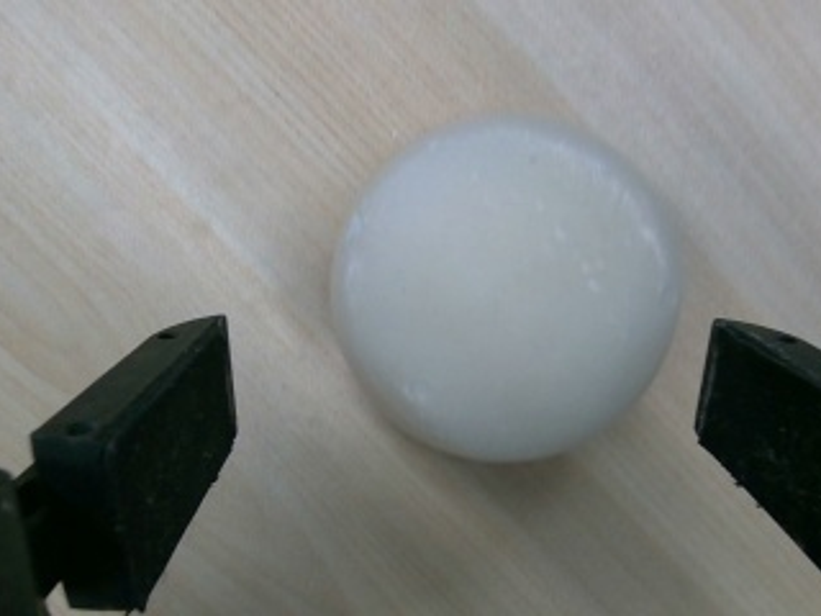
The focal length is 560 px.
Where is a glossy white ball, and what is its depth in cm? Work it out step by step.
Position in the image: (506, 288)
Opposite edges: (371, 385), (645, 186)
Apparent size = √((645 − 371)² + (385 − 186)²) = 339 px
True size ≈ 6.2 cm
Depth = focal length × true size / apparent size = 560 × 6.2 / 339 = 10.2 cm
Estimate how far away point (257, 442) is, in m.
0.141
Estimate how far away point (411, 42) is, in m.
0.127
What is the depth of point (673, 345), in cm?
13.3
